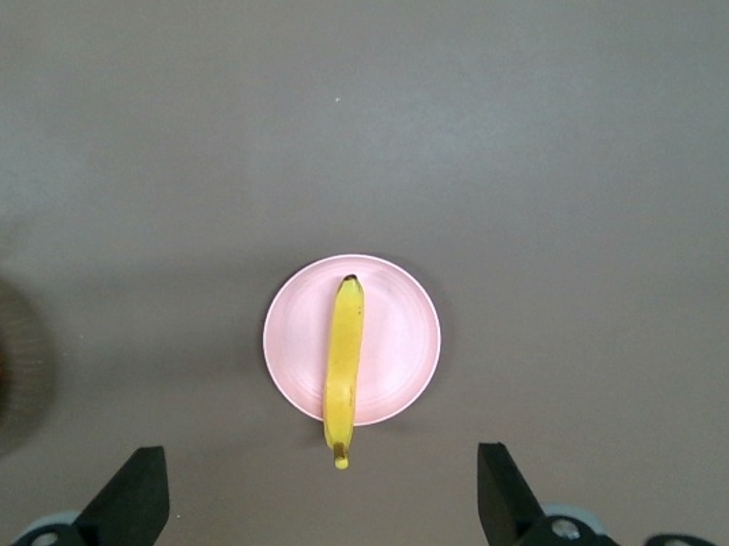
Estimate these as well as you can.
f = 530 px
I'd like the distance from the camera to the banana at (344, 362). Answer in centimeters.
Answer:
about 57.9 cm
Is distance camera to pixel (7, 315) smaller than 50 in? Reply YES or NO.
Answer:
YES
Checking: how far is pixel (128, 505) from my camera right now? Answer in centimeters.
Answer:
about 12.4 cm
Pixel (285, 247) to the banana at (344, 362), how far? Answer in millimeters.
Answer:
about 145 mm
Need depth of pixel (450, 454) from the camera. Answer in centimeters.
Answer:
about 63.8 cm
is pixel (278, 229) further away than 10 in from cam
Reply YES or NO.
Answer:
YES
